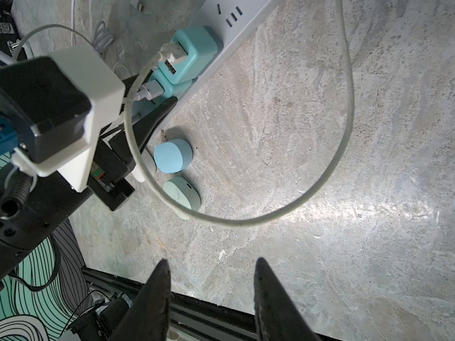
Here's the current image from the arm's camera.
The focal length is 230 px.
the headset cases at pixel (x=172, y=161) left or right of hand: left
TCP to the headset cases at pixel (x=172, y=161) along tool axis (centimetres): 20.0
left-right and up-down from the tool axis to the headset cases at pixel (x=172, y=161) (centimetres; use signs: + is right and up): (-4.7, -7.4)
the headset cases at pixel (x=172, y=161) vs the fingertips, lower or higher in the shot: higher
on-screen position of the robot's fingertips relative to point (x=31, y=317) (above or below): above
